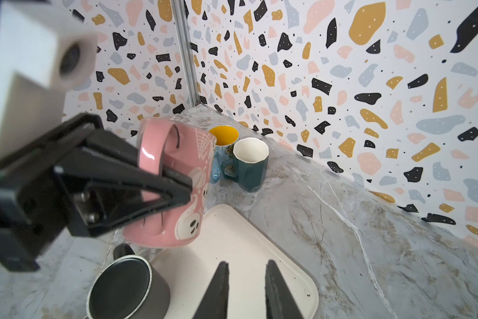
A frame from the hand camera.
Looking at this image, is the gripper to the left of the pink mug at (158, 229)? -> no
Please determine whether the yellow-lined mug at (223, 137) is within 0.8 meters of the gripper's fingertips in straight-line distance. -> yes
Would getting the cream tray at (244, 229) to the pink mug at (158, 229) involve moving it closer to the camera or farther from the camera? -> closer
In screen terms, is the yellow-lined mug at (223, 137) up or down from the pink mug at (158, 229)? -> up
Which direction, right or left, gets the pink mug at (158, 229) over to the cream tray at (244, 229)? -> right
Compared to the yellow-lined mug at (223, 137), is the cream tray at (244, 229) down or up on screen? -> down
